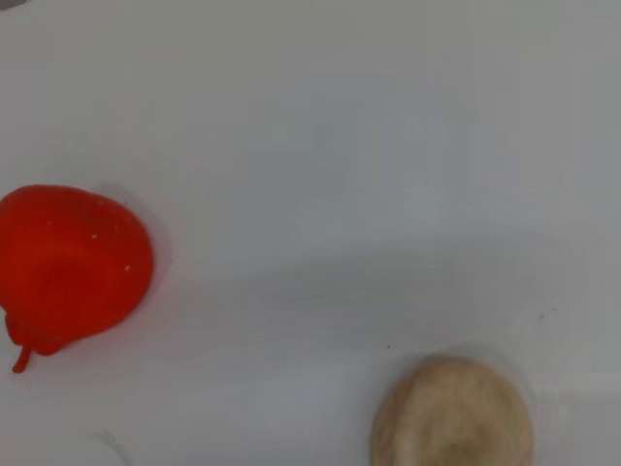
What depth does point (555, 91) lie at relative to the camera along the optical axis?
0.283m

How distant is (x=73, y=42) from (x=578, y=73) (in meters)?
0.316

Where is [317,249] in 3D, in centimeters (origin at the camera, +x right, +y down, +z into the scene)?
(0.0, 0.7, 29.7)

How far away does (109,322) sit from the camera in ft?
1.007

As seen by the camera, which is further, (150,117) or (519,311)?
(150,117)

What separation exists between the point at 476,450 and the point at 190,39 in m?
0.281

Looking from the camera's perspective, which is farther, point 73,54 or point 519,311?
point 73,54

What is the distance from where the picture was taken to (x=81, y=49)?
0.394 meters

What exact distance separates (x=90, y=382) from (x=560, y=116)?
0.275 meters

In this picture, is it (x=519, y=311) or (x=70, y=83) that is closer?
(x=519, y=311)

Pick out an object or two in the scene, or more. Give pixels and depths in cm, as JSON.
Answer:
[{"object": "red pear", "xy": [71, 263], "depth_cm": 28.6}]

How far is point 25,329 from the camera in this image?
306mm

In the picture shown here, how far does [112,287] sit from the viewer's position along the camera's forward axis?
0.294 metres

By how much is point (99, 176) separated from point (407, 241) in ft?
0.632

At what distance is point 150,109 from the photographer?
0.359 m

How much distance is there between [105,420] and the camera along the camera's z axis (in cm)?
30.9

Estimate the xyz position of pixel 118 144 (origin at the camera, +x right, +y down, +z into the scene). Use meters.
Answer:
(-0.120, -0.055, 0.358)

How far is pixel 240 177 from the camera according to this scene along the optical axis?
32.4cm
